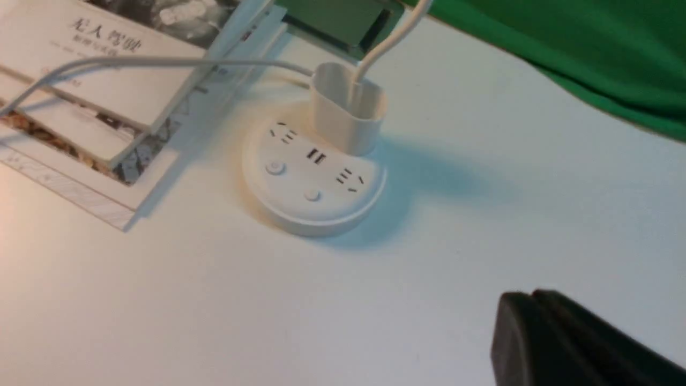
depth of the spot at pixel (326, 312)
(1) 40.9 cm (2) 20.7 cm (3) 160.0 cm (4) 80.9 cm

1

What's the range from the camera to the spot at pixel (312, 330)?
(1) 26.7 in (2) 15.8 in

2

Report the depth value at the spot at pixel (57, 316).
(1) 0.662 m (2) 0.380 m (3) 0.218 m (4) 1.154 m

2

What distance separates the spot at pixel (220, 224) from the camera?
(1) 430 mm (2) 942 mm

1

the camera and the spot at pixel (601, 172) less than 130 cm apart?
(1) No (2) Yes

2

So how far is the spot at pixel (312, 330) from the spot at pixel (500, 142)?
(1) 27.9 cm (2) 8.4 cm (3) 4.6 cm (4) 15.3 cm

1

